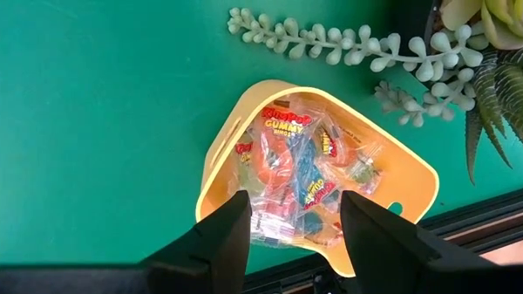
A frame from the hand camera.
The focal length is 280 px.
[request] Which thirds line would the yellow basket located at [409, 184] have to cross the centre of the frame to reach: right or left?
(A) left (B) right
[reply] A
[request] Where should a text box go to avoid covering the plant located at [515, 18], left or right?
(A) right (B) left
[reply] B
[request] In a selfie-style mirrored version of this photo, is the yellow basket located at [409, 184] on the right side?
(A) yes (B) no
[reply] B
